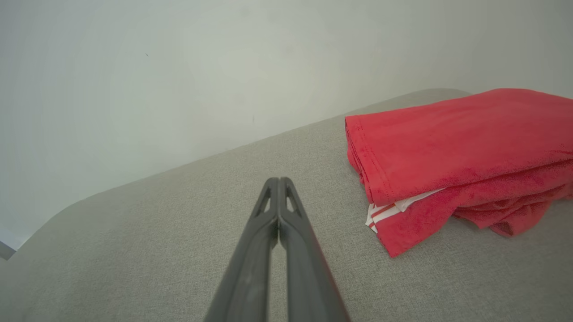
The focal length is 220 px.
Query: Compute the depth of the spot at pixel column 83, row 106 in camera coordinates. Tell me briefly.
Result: Maybe 0.566m.
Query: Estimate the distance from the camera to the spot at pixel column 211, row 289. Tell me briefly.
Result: About 0.223m from the camera.
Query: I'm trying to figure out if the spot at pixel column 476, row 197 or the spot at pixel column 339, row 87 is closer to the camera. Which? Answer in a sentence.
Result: That would be the spot at pixel column 476, row 197.
